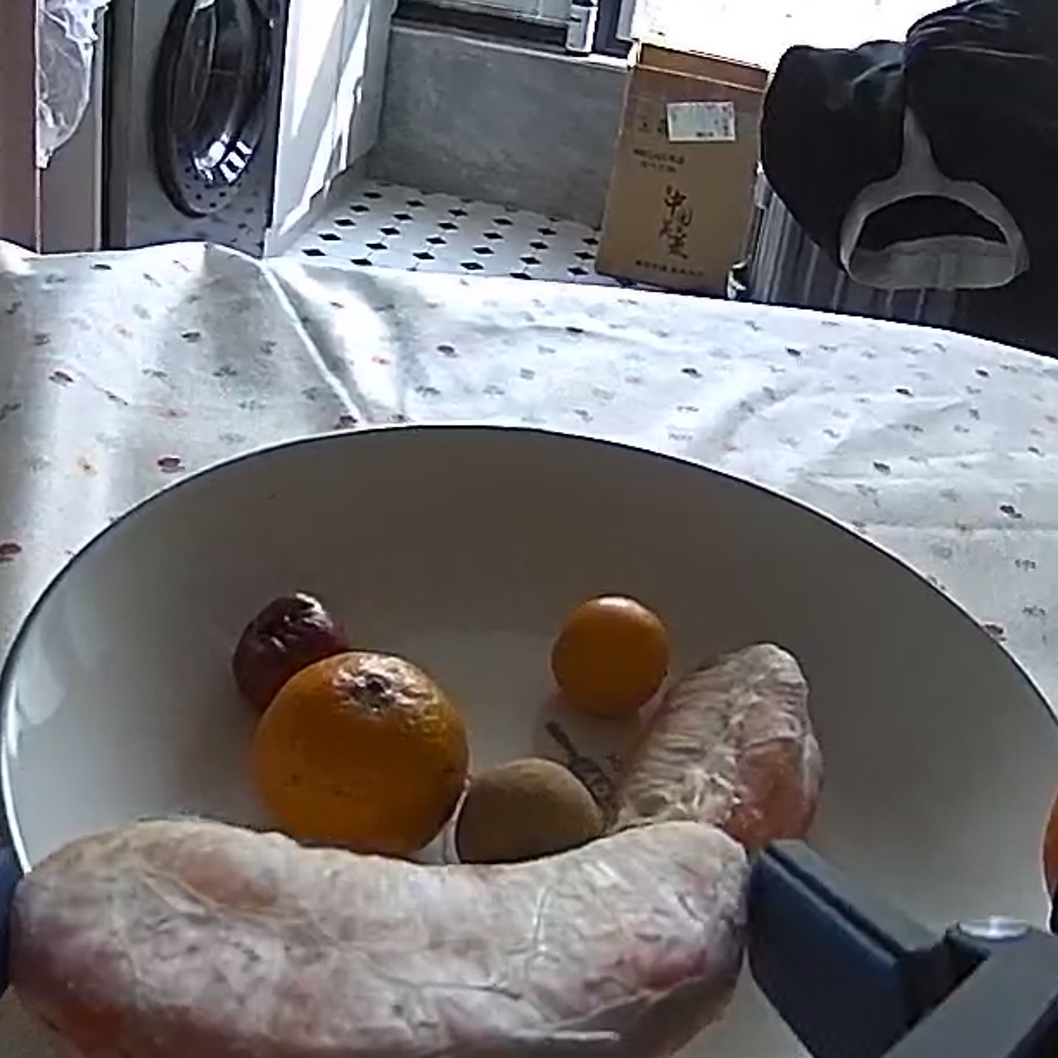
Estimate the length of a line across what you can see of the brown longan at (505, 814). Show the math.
Physical span ≈ 2.5 cm
Edges: (455, 827), (591, 793)
Apparent span = √((591 - 455)² + (827 - 793)²) = 140 px
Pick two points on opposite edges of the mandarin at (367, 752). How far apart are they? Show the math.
Physical span ≈ 3.9 cm
Edges: (254, 730), (469, 772)
Apparent span = √((469 - 254)² + (772 - 730)²) = 219 px
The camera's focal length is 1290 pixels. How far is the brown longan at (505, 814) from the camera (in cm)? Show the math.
Distance from the camera = focal length × physical span / apparent span = 1290 × 2.5 / 140 = 23.0 cm
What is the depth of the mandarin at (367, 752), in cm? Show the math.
Distance from the camera = focal length × physical span / apparent span = 1290 × 3.9 / 219 = 23.0 cm
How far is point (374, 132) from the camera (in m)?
2.74
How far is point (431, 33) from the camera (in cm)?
263.1
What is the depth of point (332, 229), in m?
2.45
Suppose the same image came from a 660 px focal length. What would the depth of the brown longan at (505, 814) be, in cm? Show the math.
Distance from the camera = focal length × physical span / apparent span = 660 × 2.5 / 140 = 11.8 cm
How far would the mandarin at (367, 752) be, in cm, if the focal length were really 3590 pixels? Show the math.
Distance from the camera = focal length × physical span / apparent span = 3590 × 3.9 / 219 = 63.9 cm
